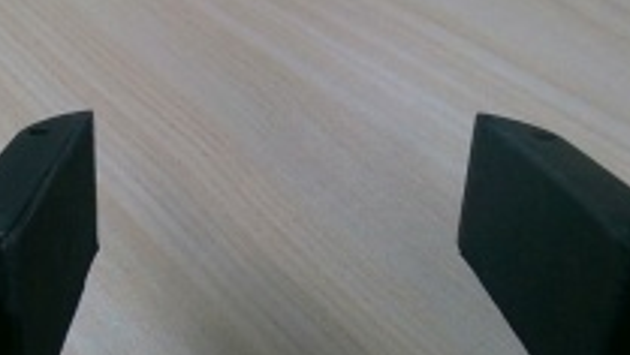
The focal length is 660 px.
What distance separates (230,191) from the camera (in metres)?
0.151

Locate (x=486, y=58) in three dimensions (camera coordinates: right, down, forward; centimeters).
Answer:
(4.2, -3.0, 16.8)

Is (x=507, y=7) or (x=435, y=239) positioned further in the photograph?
(x=507, y=7)

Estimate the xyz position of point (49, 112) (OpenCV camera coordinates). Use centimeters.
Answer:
(-6.7, -1.6, 15.8)

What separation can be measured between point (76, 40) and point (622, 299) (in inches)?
5.61

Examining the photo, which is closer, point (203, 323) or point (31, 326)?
point (31, 326)

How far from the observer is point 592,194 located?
8.1 centimetres

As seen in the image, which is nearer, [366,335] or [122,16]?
[366,335]

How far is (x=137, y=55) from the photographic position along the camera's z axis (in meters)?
0.166

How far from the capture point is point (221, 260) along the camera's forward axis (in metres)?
0.144

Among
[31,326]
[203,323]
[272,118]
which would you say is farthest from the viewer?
[272,118]

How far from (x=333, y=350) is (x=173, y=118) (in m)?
0.065

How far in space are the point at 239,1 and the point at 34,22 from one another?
0.058 metres

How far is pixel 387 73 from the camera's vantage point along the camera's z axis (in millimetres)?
165

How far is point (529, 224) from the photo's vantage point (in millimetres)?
89

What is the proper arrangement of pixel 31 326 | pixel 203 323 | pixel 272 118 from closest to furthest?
pixel 31 326
pixel 203 323
pixel 272 118

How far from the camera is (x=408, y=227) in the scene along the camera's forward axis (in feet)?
0.486

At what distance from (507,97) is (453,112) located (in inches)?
0.54

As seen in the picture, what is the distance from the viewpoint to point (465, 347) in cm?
13.8

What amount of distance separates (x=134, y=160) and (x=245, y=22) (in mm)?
49

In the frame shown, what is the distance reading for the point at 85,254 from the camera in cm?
9.2

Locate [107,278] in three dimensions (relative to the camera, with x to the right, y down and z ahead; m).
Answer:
(-0.045, 0.022, 0.141)

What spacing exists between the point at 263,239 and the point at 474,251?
5.5 centimetres
